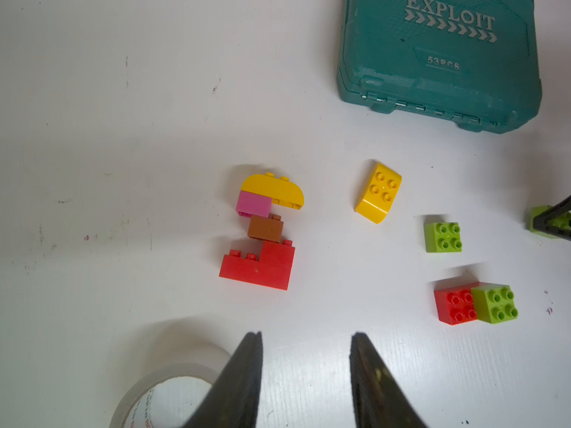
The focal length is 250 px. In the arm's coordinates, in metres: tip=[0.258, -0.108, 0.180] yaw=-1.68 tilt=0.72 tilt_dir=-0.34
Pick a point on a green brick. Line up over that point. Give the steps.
Green brick: pixel (442, 234)
Where the gripper would land: (275, 297)
Gap right in the picture ≈ 0.184 m
Gap up in the picture ≈ 0.060 m
Picture right, in the arm's axes = (cos(yaw), sin(yaw)) = (cos(-1.68), sin(-1.68)) = (-0.109, -0.994)
Picture up, in the arm's axes = (-sin(yaw), cos(yaw)) = (0.994, -0.109)
Move = gap right · picture right + gap up · picture up = 0.184 · (-0.109, -0.994) + 0.060 · (0.994, -0.109) = (0.040, -0.189) m
Target = tip + move = (0.258, -0.108) + (0.040, -0.189) = (0.298, -0.297) m
Distance to move = √(0.040² + (-0.189)²) = 0.193 m
Already lined up (within 0.02 m)? 0.193 ≥ 0.02, so no
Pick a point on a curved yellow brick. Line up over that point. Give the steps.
Curved yellow brick: pixel (282, 190)
Where the gripper would land: (275, 297)
Gap right in the picture ≈ 0.002 m
Gap up in the picture ≈ 0.098 m
Picture right, in the arm's axes = (cos(yaw), sin(yaw)) = (cos(-1.68), sin(-1.68)) = (-0.109, -0.994)
Picture up, in the arm's axes = (-sin(yaw), cos(yaw)) = (0.994, -0.109)
Move = gap right · picture right + gap up · picture up = 0.002 · (-0.109, -0.994) + 0.098 · (0.994, -0.109) = (0.097, -0.013) m
Target = tip + move = (0.258, -0.108) + (0.097, -0.013) = (0.355, -0.121) m
Distance to move = √(0.097² + (-0.013)²) = 0.098 m
Already lined up (within 0.02 m)? 0.098 ≥ 0.02, so no
